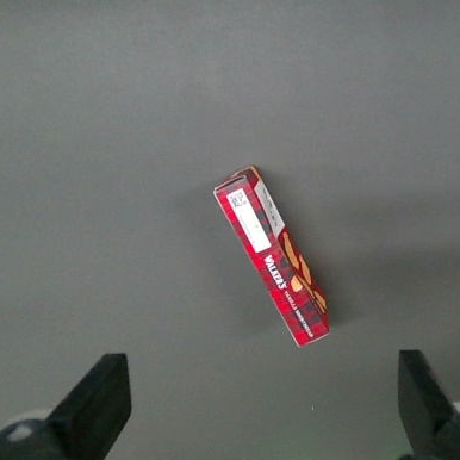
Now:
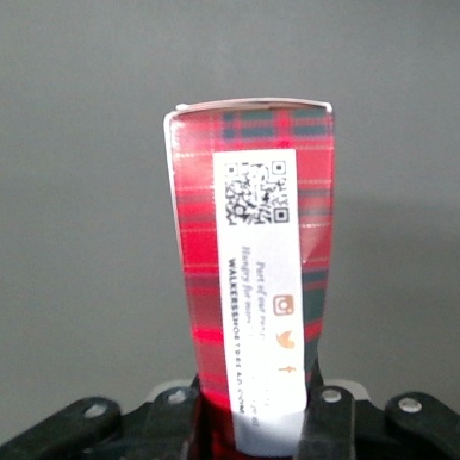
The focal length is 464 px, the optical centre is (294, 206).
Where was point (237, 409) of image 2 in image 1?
moved
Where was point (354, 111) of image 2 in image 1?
[338, 100]
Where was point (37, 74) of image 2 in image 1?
[57, 118]
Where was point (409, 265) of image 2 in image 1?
[411, 227]
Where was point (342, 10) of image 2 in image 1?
[312, 13]
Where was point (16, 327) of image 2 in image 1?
[79, 339]
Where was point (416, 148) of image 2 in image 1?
[399, 123]
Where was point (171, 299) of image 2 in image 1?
[207, 293]
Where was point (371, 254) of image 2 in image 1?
[375, 224]
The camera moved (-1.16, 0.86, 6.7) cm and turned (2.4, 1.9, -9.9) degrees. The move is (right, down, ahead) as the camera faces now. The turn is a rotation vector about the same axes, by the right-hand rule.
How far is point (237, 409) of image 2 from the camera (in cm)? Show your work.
Same point in image 1: it moved, so can't triangulate
Depth: about 11.5 cm
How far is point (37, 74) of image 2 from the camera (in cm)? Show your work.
Same point in image 1: (57, 118)
Lens distortion: small
With the camera's turn undone = (57, 118) rotated by (-2.4, -1.9, 9.9) degrees = (57, 96)
Disparity in y = 96 - 74 = 22 px
Pixels from centre = 96 - 206 = -110 px
Depth = (focal length * move down - pixels from centre * move ahead) / disparity = (464 * 0.86 - (-110) * 6.7) / 22 = (399.04 - (-737)) / 22 = 1136.04 / 22 = 51.6 cm
